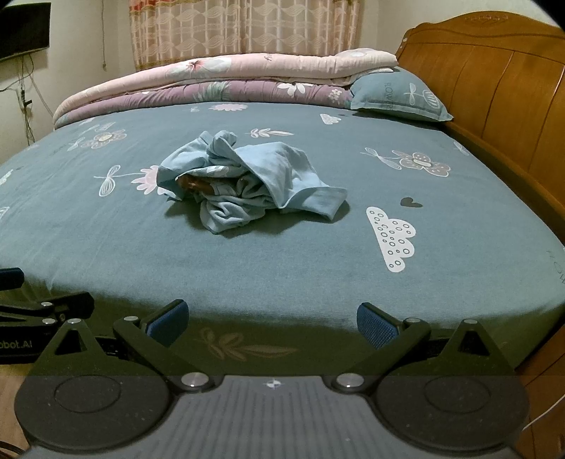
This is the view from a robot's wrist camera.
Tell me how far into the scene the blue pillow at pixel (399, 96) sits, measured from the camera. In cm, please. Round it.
82 centimeters.
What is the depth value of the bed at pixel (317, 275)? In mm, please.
295 millimeters.
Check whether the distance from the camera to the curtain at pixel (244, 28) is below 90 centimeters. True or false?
False.
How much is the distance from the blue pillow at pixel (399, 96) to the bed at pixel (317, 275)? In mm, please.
911 millimeters.
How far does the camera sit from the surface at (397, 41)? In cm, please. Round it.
162 centimeters.
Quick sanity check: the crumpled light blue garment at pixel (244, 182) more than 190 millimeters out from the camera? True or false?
True.
